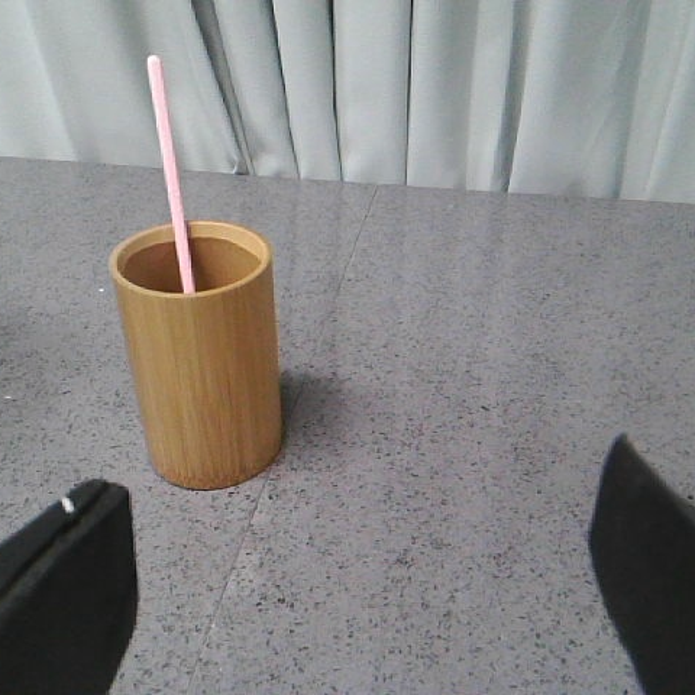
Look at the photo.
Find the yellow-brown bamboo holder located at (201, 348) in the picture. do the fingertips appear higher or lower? lower
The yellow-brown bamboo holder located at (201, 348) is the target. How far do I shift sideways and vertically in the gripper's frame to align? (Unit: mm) left by 74 mm / down by 59 mm
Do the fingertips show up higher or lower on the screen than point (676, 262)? lower
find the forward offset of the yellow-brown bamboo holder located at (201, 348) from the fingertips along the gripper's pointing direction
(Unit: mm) 225 mm
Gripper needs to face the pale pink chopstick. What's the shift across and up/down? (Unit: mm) left by 97 mm / up by 61 mm
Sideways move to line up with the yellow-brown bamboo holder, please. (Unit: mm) left by 74 mm
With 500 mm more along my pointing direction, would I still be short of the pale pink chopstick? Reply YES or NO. NO
